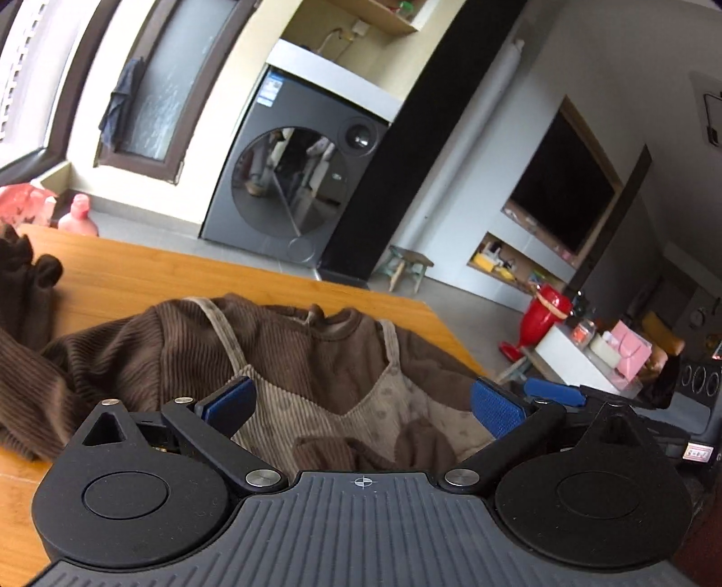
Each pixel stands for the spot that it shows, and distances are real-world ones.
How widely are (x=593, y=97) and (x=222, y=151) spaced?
300.7 cm

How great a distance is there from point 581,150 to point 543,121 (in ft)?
1.968

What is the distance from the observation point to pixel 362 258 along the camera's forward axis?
185.4cm

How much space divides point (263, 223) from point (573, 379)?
176.7 centimetres

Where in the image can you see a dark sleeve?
(27,280)

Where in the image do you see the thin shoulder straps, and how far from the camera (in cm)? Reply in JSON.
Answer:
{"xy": [221, 325], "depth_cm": 25.8}

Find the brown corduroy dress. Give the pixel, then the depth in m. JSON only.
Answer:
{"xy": [318, 403], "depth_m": 0.261}

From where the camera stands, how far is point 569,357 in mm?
1560

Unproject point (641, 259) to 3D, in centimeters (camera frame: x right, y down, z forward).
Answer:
(397.7, -52.5, 359.5)

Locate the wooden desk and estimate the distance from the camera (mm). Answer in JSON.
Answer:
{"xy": [181, 276], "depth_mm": 313}

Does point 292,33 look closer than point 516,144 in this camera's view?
Yes

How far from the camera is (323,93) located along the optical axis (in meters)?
1.278

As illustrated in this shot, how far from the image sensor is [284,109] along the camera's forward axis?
4.095ft

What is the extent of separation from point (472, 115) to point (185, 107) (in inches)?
65.53

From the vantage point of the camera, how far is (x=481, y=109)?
1.845 m

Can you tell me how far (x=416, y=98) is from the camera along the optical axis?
4.666ft

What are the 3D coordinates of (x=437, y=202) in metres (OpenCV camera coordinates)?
(0.513, -0.641, 2.220)

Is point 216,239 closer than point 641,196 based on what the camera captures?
Yes

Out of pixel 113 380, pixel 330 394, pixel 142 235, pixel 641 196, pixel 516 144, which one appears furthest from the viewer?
pixel 641 196

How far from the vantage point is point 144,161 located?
122.7 cm

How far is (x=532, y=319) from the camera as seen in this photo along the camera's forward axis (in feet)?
6.092
